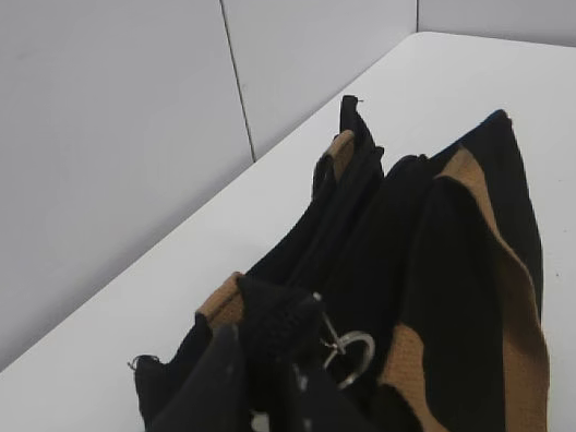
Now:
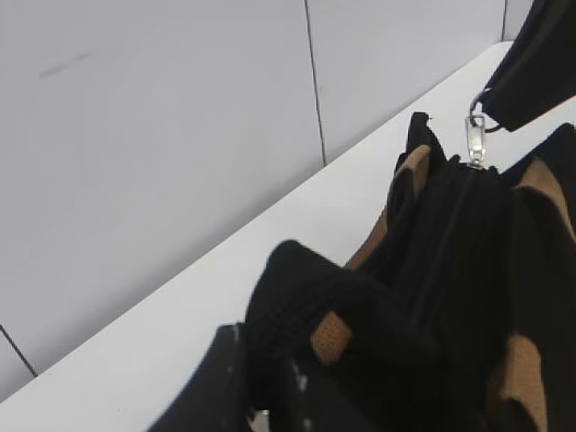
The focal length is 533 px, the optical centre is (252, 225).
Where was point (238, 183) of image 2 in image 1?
[166, 185]
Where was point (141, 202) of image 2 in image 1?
[63, 211]
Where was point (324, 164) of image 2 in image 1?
[254, 160]
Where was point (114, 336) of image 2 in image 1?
[42, 353]
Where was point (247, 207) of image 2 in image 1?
[177, 209]
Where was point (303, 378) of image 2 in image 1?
on the gripper
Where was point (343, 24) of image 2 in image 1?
[260, 19]
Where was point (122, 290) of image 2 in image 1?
[50, 304]
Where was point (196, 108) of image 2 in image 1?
[115, 110]
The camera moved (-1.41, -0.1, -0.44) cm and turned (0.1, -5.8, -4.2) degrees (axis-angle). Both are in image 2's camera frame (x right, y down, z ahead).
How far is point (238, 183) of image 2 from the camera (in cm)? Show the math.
Match in image 1: (166, 185)
Lens distortion: small
With the camera's turn undone = (166, 185) rotated by (-0.1, 5.8, 4.2) degrees = (224, 182)
Disparity in x = 224 - 238 = -14 px
Pixels from centre = 224 - 252 = -28 px
Depth = (focal length · move right - pixels from centre · move ahead) / disparity = (533 · (-1.41) - (-28) · (-0.44)) / (-14) = (-751.53 - 12.32) / (-14) = -763.85 / (-14) = 54.6 cm
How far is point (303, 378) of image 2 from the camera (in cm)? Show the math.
Match in image 1: it moves with the camera, so can't triangulate
Depth ≈ 9.1 cm
